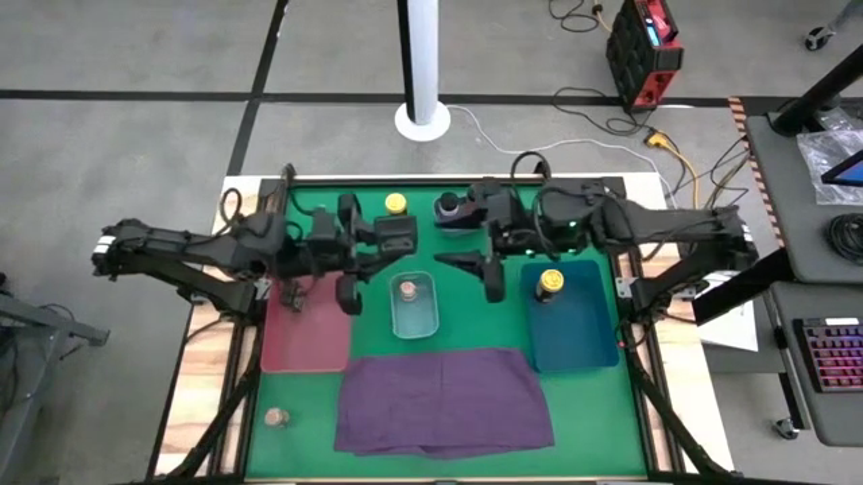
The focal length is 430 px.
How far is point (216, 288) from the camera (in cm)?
86.7
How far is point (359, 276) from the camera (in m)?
0.627
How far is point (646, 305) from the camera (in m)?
0.881
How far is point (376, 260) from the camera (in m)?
0.626
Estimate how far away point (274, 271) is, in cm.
64.0
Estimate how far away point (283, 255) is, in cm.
60.2
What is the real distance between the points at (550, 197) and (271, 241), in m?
0.364
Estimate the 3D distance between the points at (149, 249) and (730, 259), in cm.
88.5
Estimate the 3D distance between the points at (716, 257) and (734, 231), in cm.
10.4
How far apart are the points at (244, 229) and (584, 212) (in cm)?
43.9
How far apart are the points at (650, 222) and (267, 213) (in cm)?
52.2
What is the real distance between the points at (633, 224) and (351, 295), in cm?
39.1
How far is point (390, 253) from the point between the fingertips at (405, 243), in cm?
3.0
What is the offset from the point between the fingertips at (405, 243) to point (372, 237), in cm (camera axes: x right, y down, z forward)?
-5.0, -0.8, 1.0
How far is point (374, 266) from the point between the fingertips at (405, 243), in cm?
5.8
